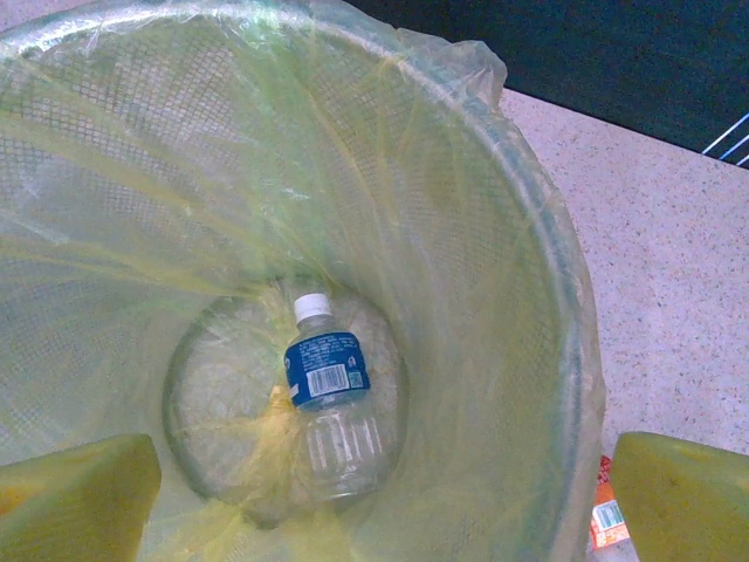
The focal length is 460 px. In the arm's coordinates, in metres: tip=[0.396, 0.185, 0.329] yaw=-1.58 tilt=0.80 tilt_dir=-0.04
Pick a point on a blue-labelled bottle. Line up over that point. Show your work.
Blue-labelled bottle: pixel (325, 368)
Where the gripper would land: (369, 450)
Error right in the picture ≈ -0.034 m
Error up in the picture ≈ 0.060 m
Picture right, in the arm's axes = (cos(yaw), sin(yaw)) = (cos(-1.58), sin(-1.58)) = (-0.009, -1.000)
Picture up, in the arm's axes = (-sin(yaw), cos(yaw)) = (1.000, -0.009)
Move = error right × picture right + error up × picture up = -0.034 × (-0.009, -1.000) + 0.060 × (1.000, -0.009) = (0.060, 0.033) m
Target = tip + move = (0.396, 0.185) + (0.060, 0.033) = (0.456, 0.218) m
Length of the move = √(0.060² + 0.033²) = 0.068 m
Already lined up (within 0.02 m)? 0.068 ≥ 0.02, so no
